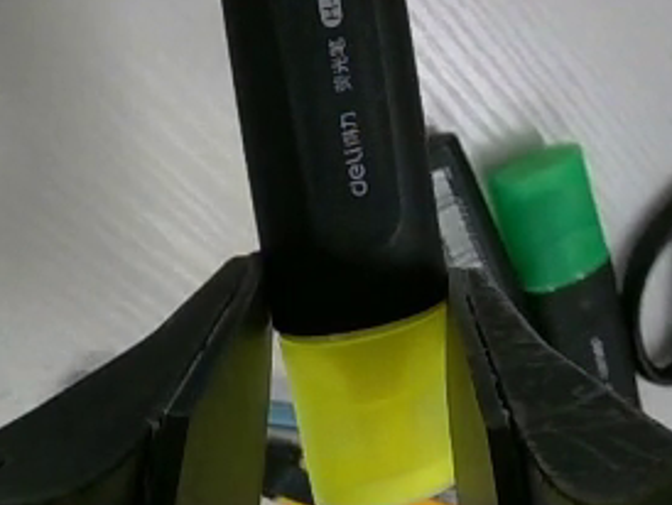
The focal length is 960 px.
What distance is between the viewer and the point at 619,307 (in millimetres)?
258

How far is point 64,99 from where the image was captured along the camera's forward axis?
0.678 ft

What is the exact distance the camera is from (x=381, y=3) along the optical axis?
129 millimetres

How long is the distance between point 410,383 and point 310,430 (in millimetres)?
15

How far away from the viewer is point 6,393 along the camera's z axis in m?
0.220

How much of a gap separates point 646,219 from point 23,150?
6.55 inches

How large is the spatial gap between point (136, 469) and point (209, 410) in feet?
0.052

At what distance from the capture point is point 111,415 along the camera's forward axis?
86mm

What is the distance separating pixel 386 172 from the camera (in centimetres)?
13.4

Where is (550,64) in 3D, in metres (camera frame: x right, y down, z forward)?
(0.056, -0.049, 0.244)

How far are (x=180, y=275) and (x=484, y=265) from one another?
0.073 m

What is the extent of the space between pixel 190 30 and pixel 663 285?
154 millimetres

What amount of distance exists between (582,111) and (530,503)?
23.0 centimetres

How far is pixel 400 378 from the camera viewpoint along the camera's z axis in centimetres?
9.6

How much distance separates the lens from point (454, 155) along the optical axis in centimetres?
23.1

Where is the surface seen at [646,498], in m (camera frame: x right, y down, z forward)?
(0.011, 0.008, 0.033)

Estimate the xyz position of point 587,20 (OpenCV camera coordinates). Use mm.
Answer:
(66, -61, 244)

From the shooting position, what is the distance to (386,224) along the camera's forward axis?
0.136 meters
